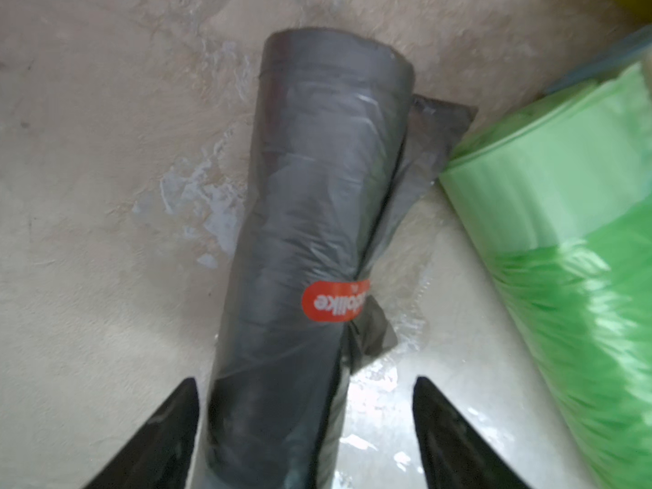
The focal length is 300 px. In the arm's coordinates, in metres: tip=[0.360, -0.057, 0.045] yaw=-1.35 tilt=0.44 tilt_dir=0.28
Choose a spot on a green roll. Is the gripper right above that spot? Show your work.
Green roll: at (562, 186)
Going straight down, the gripper lands at: (307, 389)
Error right in the image ≈ 0.060 m
Error up in the image ≈ 0.057 m
Image right, in the arm's axes = (cos(yaw), sin(yaw)) = (cos(-1.35), sin(-1.35)) = (0.219, -0.976)
Image up, in the arm's axes = (-sin(yaw), cos(yaw)) = (0.976, 0.219)
Move = error right · image right + error up · image up = 0.060 · (0.219, -0.976) + 0.057 · (0.976, 0.219) = (0.069, -0.046) m
Goal = tip + move = (0.360, -0.057) + (0.069, -0.046) = (0.429, -0.103) m
Distance to move = √(0.069² + (-0.046)²) = 0.083 m
Lined up (within 0.02 m)? 0.083 ≥ 0.02, so no
